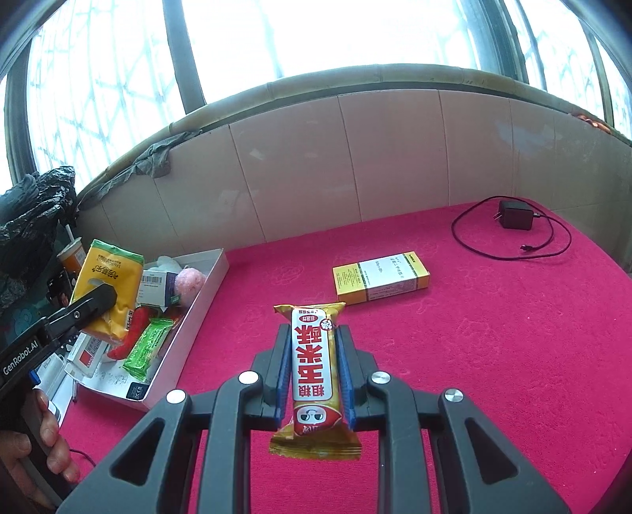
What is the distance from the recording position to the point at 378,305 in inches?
11.22

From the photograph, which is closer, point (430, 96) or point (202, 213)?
point (430, 96)

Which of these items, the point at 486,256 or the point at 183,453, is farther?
the point at 486,256

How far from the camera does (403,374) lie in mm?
203

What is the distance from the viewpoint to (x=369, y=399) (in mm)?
73

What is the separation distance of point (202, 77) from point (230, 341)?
58.2 cm

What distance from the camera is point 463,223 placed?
0.385 metres

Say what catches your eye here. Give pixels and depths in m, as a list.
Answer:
- white tray (205, 292): 0.343 m
- yellow box (381, 276): 0.290 m
- table (493, 356): 0.181 m
- snack bar (313, 375): 0.094 m

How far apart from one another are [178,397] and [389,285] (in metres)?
0.256

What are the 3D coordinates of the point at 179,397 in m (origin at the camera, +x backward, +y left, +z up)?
(-0.065, 0.045, -0.043)

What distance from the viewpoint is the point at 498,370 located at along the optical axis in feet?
0.550

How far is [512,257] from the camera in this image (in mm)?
278

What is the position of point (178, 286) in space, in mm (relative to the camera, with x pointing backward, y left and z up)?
(-305, 189, -24)

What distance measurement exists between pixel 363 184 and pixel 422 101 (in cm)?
20.6

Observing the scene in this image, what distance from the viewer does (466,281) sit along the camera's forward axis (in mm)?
274

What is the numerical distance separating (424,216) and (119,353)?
58.4 cm

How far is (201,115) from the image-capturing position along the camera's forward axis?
0.371 m

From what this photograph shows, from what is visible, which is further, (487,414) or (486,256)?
(486,256)
